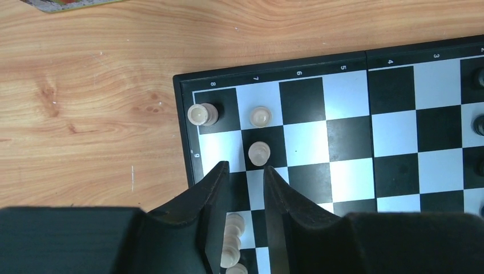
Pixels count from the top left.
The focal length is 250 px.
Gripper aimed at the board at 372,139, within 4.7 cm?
no

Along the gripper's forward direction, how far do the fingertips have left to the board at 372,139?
1.4 in

